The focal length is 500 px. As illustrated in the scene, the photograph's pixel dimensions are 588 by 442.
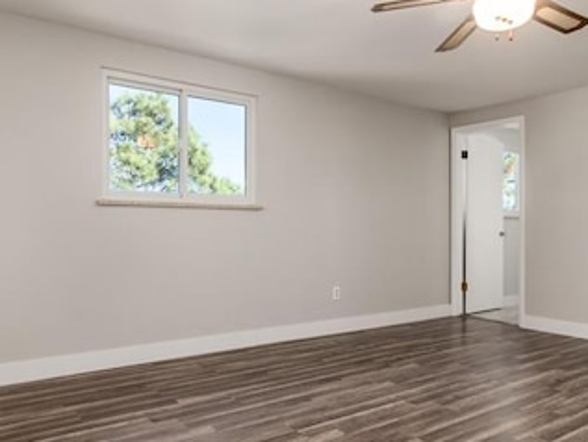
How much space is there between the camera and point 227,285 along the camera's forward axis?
4.32m

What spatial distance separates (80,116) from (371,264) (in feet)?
10.1

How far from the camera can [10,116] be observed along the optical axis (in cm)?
349

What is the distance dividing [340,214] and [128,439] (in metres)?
3.13

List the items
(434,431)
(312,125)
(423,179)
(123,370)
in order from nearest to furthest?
(434,431) → (123,370) → (312,125) → (423,179)

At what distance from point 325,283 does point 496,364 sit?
1821mm

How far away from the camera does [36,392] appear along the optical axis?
3.20m

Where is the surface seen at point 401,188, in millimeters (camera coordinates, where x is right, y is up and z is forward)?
(1235, 360, 5608)

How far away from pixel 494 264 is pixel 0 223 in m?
5.48

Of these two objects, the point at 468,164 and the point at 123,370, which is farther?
the point at 468,164

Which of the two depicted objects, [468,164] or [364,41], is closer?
[364,41]

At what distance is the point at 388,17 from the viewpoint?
3330 mm

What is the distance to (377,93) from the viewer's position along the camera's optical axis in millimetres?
5252

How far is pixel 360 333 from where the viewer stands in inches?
196

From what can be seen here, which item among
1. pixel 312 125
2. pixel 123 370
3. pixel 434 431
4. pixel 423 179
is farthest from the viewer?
pixel 423 179

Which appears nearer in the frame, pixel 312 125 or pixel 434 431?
pixel 434 431

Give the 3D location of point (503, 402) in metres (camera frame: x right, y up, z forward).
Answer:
(1.25, -1.08, 2.85)

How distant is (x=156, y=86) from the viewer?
13.4 feet

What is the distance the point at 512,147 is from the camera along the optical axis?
7.22 metres

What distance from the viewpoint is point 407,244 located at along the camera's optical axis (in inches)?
221

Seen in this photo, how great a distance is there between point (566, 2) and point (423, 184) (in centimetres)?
297

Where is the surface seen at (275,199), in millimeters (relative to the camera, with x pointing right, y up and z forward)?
(-154, 188, 4621)

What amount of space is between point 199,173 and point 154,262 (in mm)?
843
